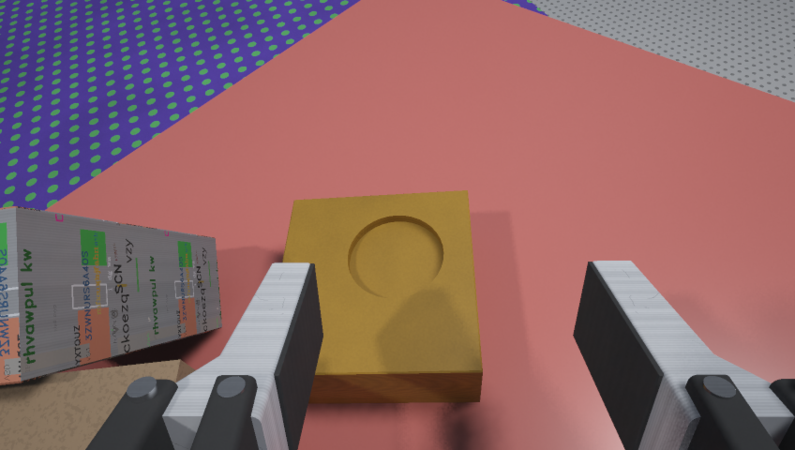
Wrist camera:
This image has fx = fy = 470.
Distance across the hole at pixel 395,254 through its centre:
37mm
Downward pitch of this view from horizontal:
54 degrees
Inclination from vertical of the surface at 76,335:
0 degrees
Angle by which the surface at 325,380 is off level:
90 degrees
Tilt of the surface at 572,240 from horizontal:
0 degrees
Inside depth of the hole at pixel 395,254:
4mm
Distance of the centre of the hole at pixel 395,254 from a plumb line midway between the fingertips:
44mm
